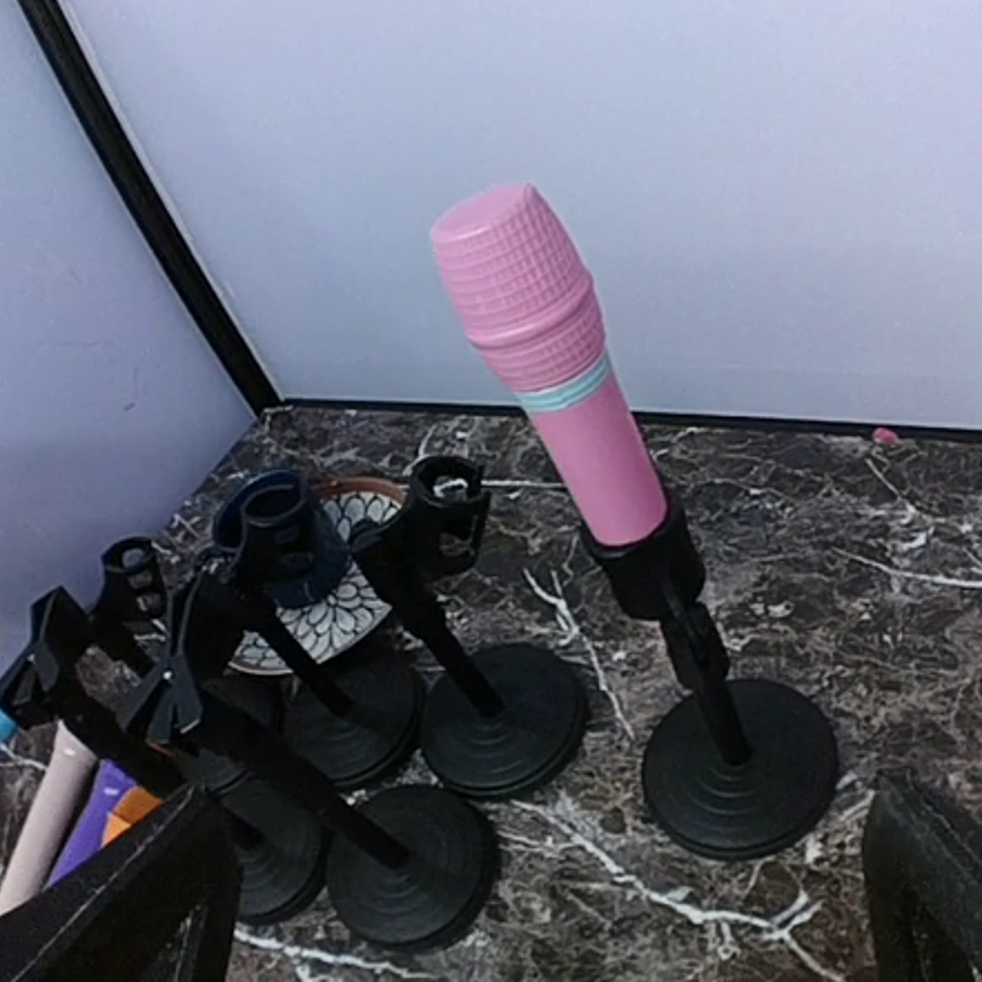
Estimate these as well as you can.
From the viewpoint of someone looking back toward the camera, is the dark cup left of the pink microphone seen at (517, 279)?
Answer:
No
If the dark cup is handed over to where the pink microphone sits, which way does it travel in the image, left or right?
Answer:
Right
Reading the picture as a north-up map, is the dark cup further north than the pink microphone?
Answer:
No
